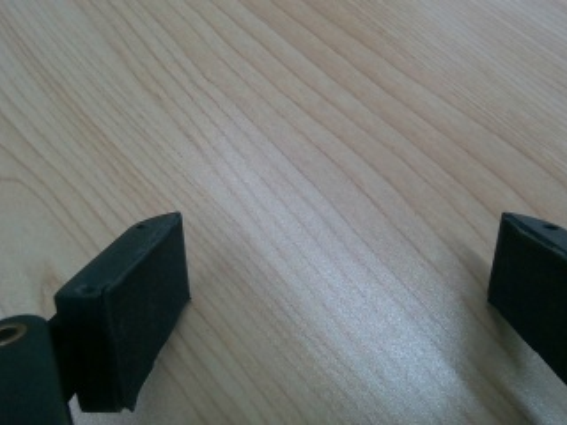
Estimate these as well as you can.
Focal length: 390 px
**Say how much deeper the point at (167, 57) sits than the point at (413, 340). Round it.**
Approx. 0.05 metres.

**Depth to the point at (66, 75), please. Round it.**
Approx. 0.15 metres.

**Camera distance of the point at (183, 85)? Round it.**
Approx. 0.14 metres.

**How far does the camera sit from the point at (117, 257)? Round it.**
Approx. 0.07 metres.

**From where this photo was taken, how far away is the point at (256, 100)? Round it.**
Approx. 0.14 metres.

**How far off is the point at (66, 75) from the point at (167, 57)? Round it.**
Approx. 0.04 metres.

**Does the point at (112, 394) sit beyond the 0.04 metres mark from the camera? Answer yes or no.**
Yes.

